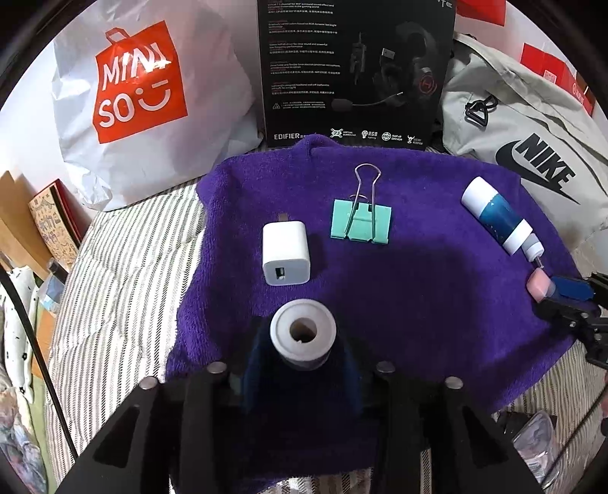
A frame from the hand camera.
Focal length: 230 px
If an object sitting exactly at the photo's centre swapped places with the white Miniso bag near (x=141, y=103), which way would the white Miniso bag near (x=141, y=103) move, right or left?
Right.

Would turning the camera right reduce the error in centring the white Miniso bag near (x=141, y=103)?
No.

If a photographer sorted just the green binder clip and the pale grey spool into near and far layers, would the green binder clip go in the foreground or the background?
The background.

